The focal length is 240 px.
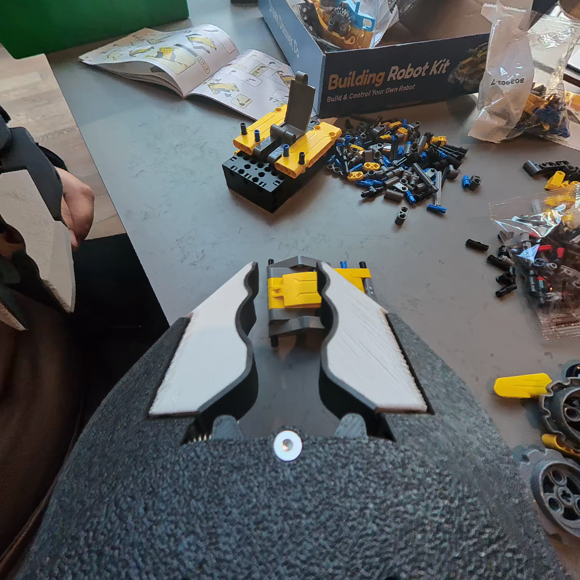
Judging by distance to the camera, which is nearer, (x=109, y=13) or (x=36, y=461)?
(x=36, y=461)

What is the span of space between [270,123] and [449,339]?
0.785 ft

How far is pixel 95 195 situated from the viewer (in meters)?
1.175

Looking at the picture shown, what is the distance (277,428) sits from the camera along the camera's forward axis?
0.478ft

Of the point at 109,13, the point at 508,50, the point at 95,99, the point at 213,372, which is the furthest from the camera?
the point at 109,13

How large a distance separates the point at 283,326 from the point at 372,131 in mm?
239

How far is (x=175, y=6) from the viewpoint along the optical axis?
1.273 ft

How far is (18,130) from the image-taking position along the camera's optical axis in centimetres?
17.2

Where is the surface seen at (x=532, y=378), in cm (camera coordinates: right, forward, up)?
(15.4, 15.4, -5.6)

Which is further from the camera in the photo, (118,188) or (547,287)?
(118,188)

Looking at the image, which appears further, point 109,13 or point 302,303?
point 109,13

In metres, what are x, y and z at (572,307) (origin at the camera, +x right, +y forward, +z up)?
(0.204, 0.175, -0.013)

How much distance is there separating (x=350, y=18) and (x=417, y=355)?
429 millimetres

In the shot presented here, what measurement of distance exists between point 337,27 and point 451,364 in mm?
414

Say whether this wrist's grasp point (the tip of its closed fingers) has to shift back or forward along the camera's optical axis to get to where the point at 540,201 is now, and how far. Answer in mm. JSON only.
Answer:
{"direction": "forward", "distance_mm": 73}

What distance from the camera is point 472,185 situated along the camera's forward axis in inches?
9.24

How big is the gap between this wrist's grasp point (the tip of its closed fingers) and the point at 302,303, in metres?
0.026

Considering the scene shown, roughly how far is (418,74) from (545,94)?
12.5 centimetres

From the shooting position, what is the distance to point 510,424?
0.484 feet

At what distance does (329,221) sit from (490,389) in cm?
16.8

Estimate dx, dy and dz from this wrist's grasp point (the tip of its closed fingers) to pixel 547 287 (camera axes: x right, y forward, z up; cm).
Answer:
(19.3, 3.0, -1.2)

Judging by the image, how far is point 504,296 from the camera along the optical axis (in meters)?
0.187

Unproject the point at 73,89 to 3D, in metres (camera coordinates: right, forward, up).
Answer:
(-0.273, 0.308, 0.253)

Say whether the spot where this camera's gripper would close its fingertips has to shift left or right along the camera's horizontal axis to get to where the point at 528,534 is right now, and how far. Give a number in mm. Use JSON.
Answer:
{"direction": "right", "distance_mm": 43}

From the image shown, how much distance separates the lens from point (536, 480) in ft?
0.404

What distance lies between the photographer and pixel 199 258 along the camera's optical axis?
0.654 ft

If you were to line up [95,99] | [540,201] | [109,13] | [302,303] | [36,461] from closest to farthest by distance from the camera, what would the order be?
[302,303] < [36,461] < [540,201] < [95,99] < [109,13]
